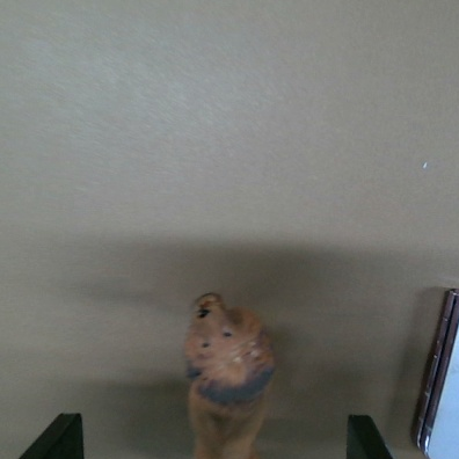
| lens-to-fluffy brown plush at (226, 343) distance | 153 millimetres |
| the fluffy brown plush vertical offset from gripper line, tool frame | Up 33 millimetres |
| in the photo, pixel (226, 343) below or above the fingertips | Above |
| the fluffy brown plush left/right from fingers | Right 4 millimetres |
